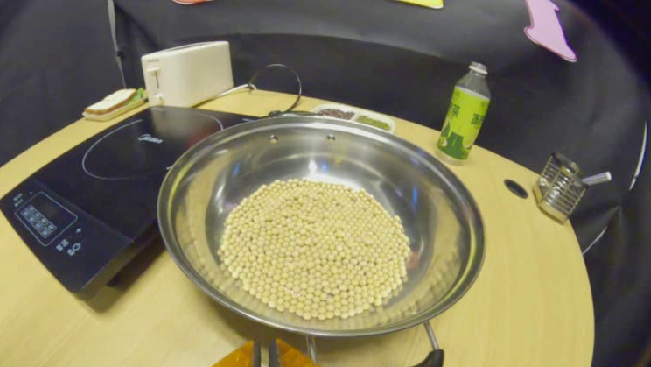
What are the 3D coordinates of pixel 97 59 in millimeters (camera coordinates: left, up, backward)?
(725, 558, -654)

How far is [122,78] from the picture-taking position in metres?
0.803

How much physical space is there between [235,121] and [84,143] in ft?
0.770

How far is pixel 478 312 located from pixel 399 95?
599 millimetres

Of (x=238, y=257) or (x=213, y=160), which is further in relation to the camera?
(x=213, y=160)

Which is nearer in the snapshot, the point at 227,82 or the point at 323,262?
the point at 323,262

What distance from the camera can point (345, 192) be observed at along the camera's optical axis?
314 mm

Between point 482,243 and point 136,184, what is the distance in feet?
1.059

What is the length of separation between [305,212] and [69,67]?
0.957 m

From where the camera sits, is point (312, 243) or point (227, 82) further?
point (227, 82)

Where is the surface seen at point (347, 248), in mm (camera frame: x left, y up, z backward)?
(-22, -66, -253)

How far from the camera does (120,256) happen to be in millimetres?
164

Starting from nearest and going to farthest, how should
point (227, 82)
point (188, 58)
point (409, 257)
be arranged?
point (409, 257), point (188, 58), point (227, 82)

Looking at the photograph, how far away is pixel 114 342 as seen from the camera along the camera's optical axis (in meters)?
0.137

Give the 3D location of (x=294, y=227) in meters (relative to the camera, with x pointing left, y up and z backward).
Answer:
(0.029, -0.047, -0.262)

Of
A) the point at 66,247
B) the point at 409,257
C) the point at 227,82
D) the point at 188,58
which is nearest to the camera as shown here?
the point at 66,247

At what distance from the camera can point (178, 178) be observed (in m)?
0.220

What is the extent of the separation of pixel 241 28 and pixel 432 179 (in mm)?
698

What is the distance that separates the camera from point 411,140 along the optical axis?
53.9 centimetres

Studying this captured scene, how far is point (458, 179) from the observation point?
270 millimetres

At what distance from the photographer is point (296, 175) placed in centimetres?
32.2

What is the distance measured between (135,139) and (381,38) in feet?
1.983

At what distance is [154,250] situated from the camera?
0.222 m
